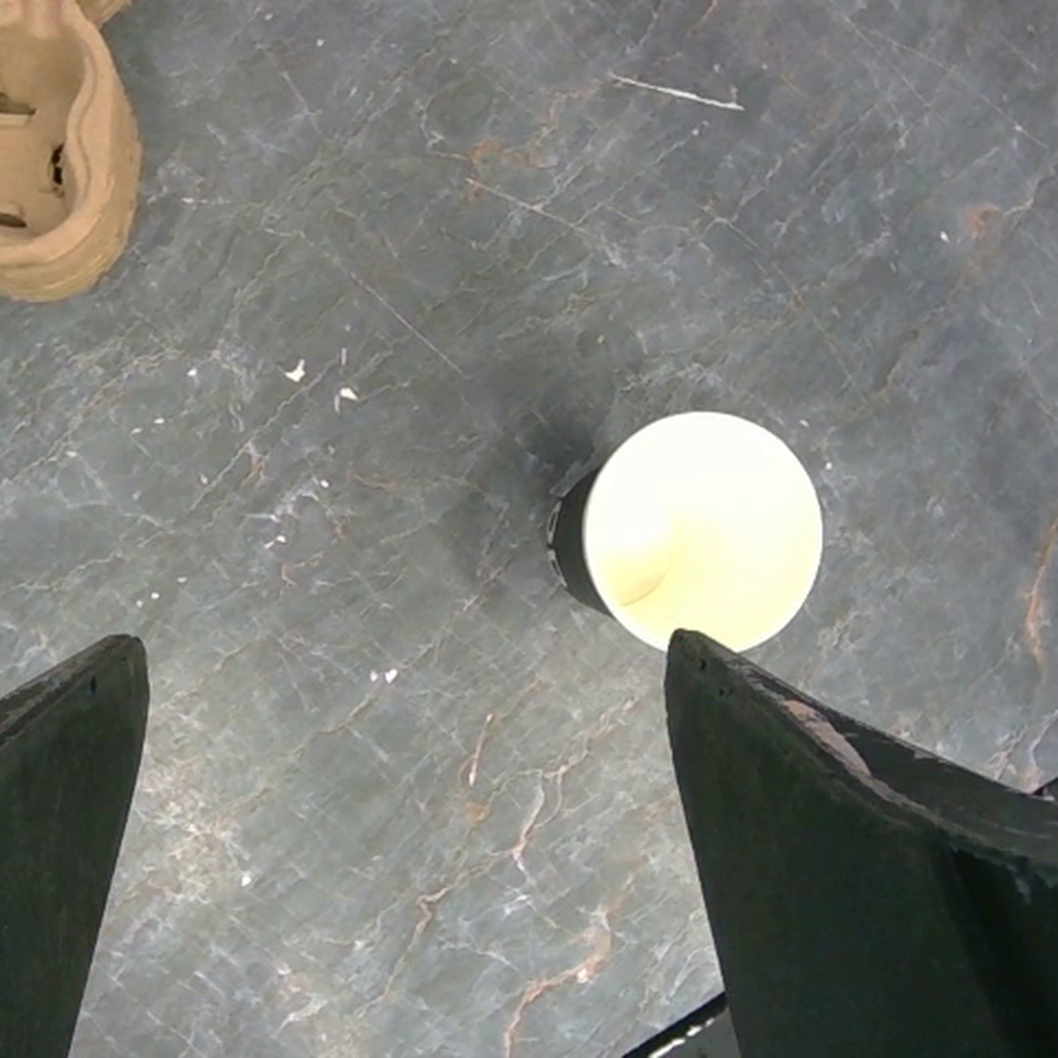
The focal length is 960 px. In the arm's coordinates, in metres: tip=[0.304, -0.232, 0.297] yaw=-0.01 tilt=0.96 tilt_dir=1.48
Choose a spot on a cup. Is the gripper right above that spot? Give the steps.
Cup: pixel (688, 523)
Where the gripper would land: (337, 622)
Gap right in the picture: about 0.132 m
Gap up in the picture: about 0.038 m
Picture right, in the arm's axes = (cos(yaw), sin(yaw)) = (cos(-0.01), sin(-0.01)) = (1.000, -0.010)
Picture up, in the arm's axes = (-sin(yaw), cos(yaw)) = (0.010, 1.000)
Move = gap right * picture right + gap up * picture up = 0.132 * (1.000, -0.010) + 0.038 * (0.010, 1.000) = (0.132, 0.037) m
New position = tip + move = (0.304, -0.232) + (0.132, 0.037) = (0.436, -0.195) m
Distance to move = sqrt(0.132^2 + 0.037^2) = 0.137 m
Lined up (within 0.02 m)? 0.137 >= 0.02, so no
